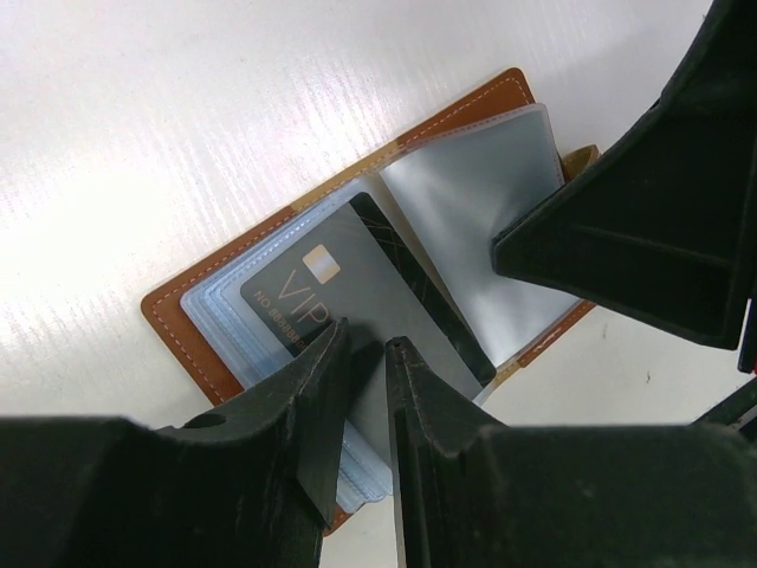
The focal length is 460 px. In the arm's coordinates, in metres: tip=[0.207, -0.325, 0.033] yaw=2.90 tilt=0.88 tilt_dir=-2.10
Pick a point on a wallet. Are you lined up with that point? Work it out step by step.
Wallet: at (479, 165)
Spot straight below the gripper: (353, 343)
Error right in the image ≈ 0.049 m
Error up in the image ≈ 0.064 m
Image right, in the arm's axes = (cos(yaw), sin(yaw)) = (cos(2.90), sin(2.90)) = (-0.971, 0.239)
Image up, in the arm's axes = (-sin(yaw), cos(yaw)) = (-0.239, -0.971)
Move = error right × image right + error up × image up = 0.049 × (-0.971, 0.239) + 0.064 × (-0.239, -0.971) = (-0.063, -0.050) m
Target = tip + move = (0.207, -0.325) + (-0.063, -0.050) = (0.144, -0.375) m
Distance to move = √((-0.063)² + (-0.050)²) = 0.080 m
Lined up (within 0.02 m)? 0.080 ≥ 0.02, so no
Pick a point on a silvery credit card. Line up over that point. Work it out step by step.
Silvery credit card: at (353, 269)
Spot straight below the gripper: (353, 343)
Error right in the image ≈ 0.000 m
Error up in the image ≈ 0.025 m
Image right, in the arm's axes = (cos(yaw), sin(yaw)) = (cos(2.90), sin(2.90)) = (-0.971, 0.239)
Image up, in the arm's axes = (-sin(yaw), cos(yaw)) = (-0.239, -0.971)
Move = error right × image right + error up × image up = 0.000 × (-0.971, 0.239) + 0.025 × (-0.239, -0.971) = (-0.006, -0.024) m
Target = tip + move = (0.207, -0.325) + (-0.006, -0.024) = (0.201, -0.349) m
Distance to move = √((-0.006)² + (-0.024)²) = 0.025 m
Already lined up (within 0.02 m)? 0.025 ≥ 0.02, so no
